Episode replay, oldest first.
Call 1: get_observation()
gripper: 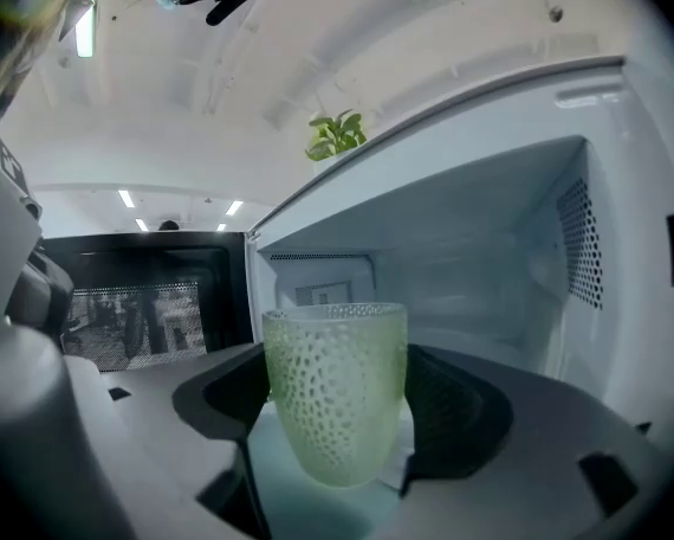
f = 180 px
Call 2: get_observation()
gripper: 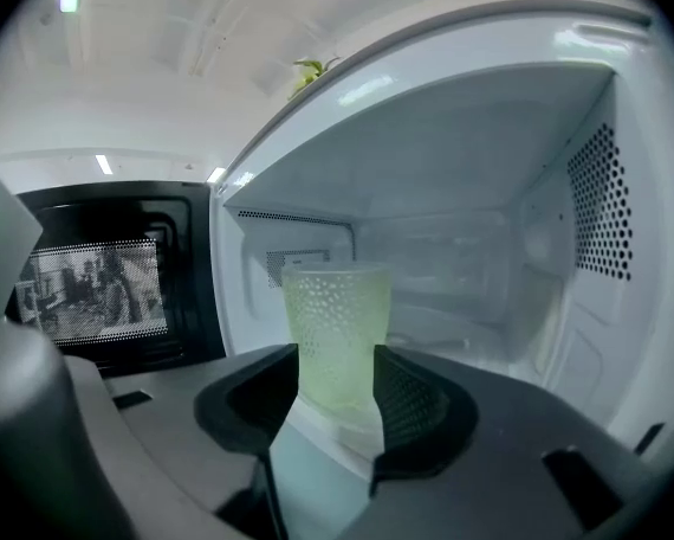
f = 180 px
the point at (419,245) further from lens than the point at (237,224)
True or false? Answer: True.
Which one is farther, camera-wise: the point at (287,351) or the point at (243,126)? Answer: The point at (243,126) is further.
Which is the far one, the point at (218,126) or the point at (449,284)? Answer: Looks like the point at (218,126).
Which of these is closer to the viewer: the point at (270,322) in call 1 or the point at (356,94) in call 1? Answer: Looks like the point at (270,322) in call 1.
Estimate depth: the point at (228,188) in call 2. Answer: It's 16.0 centimeters away.
